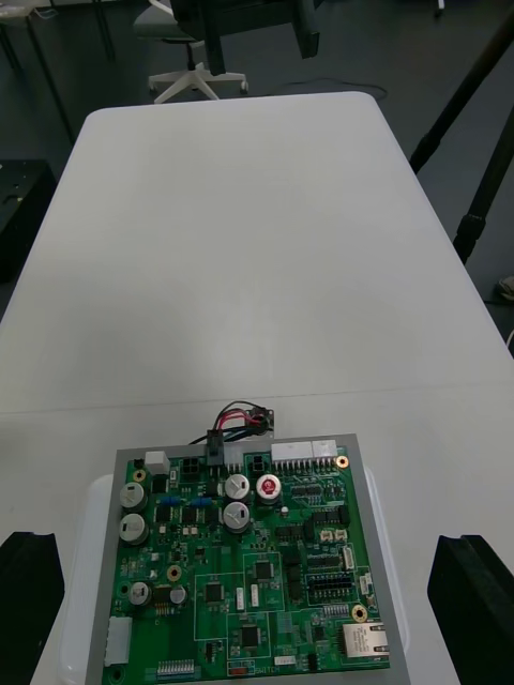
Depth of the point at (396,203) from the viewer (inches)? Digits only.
30.4

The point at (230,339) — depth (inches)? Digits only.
23.3

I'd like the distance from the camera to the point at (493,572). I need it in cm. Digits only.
8.1

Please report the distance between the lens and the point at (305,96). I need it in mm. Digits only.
1057

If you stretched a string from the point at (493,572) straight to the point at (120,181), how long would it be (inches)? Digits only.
35.9

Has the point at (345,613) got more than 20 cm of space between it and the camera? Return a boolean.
True

